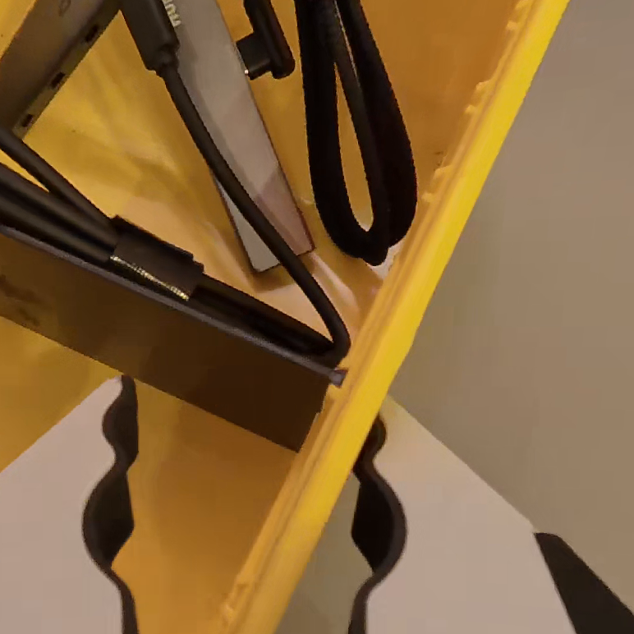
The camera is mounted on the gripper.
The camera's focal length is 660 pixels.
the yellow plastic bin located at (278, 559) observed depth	99mm.
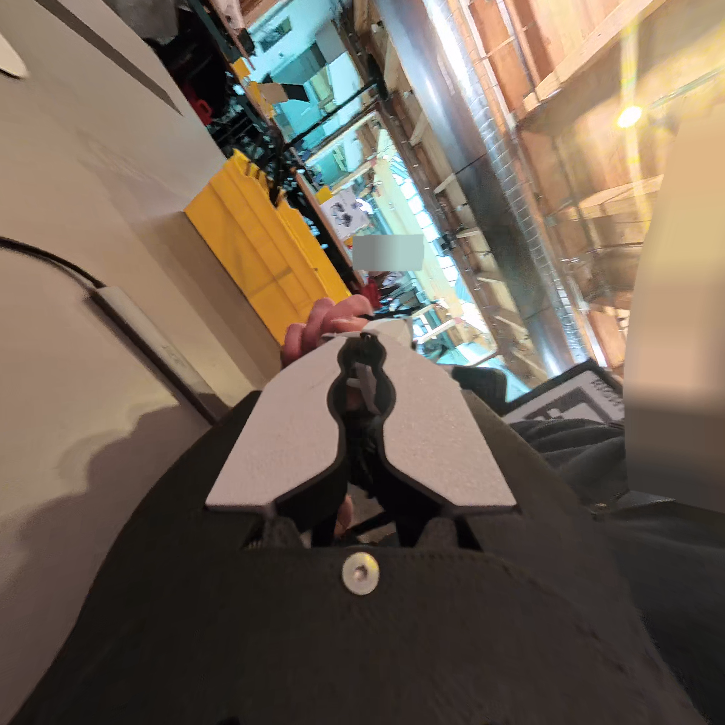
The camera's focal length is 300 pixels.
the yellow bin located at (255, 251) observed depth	394mm.
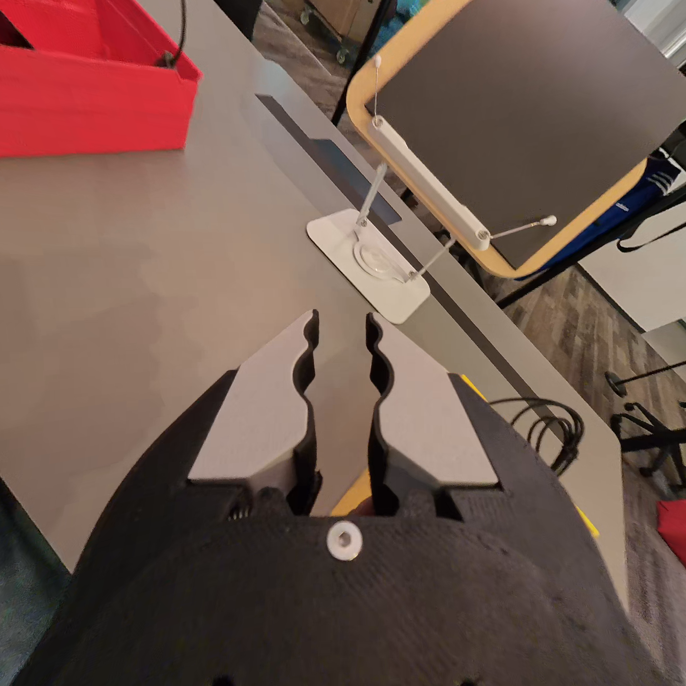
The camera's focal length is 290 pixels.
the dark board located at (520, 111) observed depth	356mm.
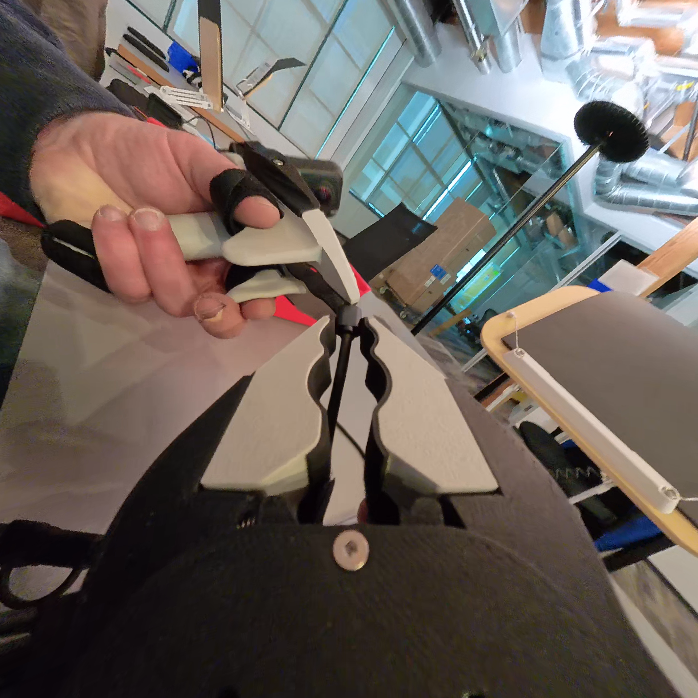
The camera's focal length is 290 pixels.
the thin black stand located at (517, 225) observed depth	1757mm.
